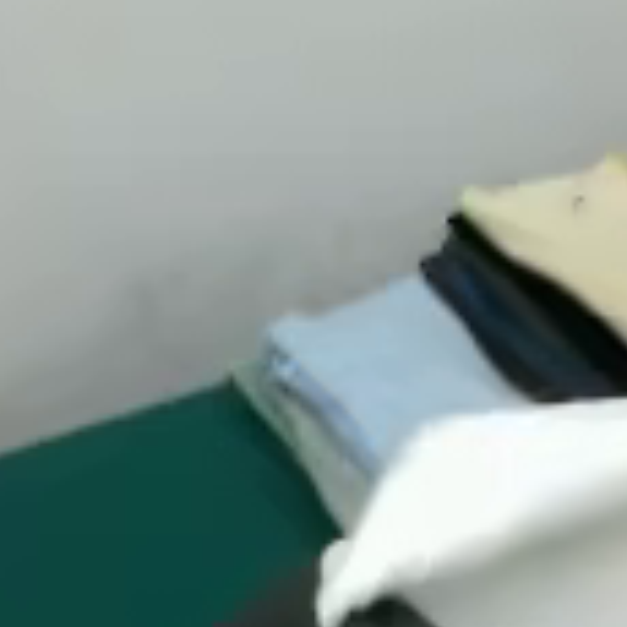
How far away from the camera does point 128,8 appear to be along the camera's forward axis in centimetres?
62.4

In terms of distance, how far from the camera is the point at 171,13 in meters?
0.64

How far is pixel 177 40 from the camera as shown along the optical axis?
2.112 ft

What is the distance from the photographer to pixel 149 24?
2.076 ft
